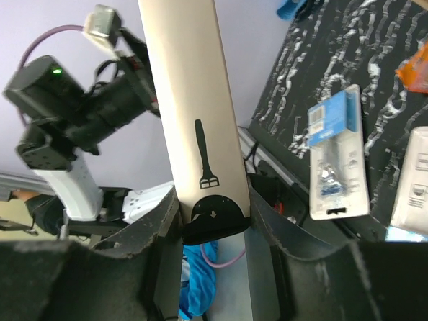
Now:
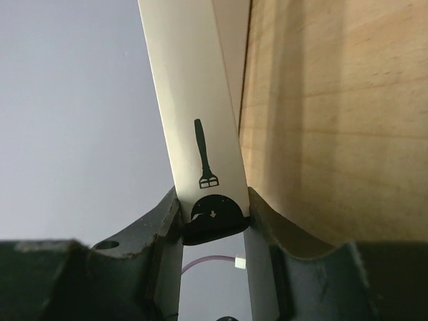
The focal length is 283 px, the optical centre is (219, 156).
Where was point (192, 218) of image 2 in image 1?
moved
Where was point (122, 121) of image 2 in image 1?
out of view
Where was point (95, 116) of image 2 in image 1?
out of view
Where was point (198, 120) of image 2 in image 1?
moved
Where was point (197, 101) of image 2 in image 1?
moved
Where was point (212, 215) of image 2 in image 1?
moved
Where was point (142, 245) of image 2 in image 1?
on the gripper
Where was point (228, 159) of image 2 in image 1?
moved
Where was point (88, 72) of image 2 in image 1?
out of view
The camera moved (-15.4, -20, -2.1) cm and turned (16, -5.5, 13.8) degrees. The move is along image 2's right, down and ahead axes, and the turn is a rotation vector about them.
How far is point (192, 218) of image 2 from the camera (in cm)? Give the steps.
Same point in image 1: it moved, so can't triangulate
Depth ≈ 12.3 cm
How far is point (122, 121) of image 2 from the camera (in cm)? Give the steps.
Same point in image 1: out of view, so can't triangulate
Depth ≈ 66.7 cm
